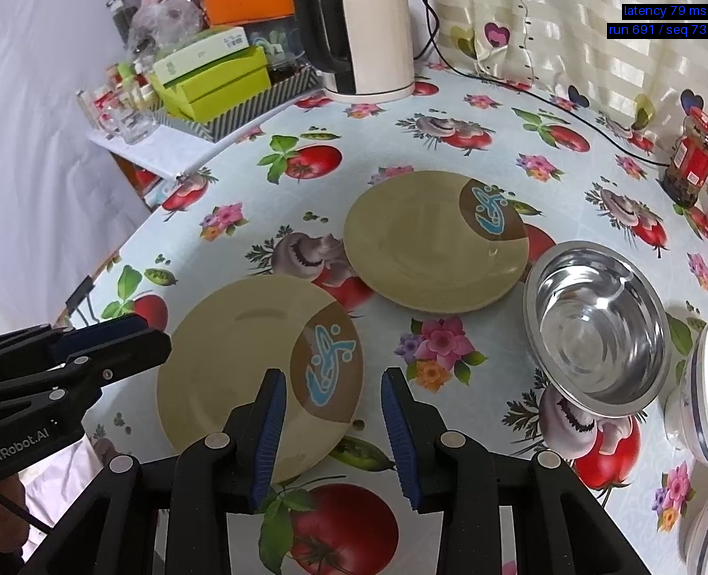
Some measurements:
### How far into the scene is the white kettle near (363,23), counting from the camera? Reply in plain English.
Around 318mm.

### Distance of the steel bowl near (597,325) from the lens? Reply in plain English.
It's about 201mm away.

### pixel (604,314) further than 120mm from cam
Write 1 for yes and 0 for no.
1

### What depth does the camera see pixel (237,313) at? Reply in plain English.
Looks like 230mm.

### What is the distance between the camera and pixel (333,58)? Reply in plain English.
That's 335mm.

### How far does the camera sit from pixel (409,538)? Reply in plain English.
147mm.

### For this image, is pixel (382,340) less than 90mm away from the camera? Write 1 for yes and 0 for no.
0

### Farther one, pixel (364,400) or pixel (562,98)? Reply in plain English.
pixel (562,98)

